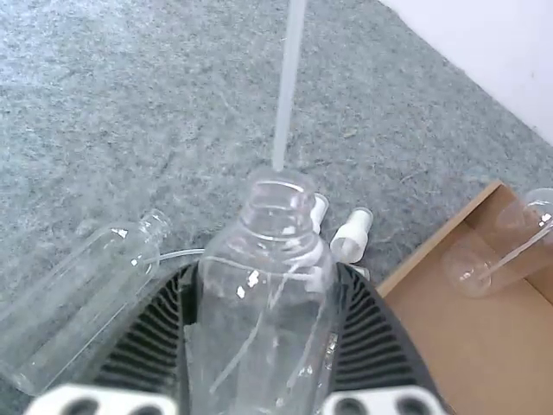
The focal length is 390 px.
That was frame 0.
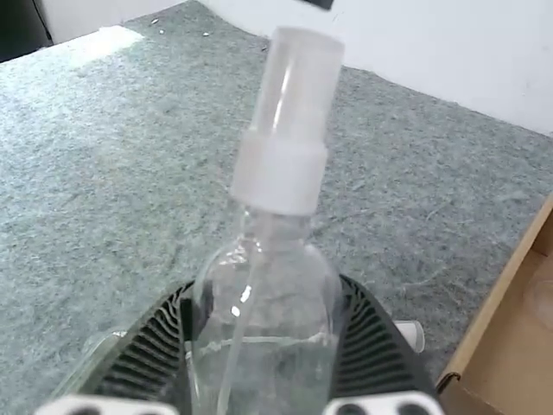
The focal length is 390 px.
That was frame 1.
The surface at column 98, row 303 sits 24.7 centimetres from the camera.
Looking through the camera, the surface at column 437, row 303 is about 24.9 centimetres away.
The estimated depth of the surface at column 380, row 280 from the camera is 26.2 centimetres.
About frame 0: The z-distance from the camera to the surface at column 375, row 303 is 11.2 centimetres.
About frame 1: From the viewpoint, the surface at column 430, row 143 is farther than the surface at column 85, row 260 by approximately 9.3 centimetres.
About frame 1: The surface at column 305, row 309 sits 11.3 centimetres from the camera.
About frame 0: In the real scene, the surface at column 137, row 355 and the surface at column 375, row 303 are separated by 6.4 centimetres, point to point.
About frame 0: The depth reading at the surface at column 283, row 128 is 34.4 centimetres.
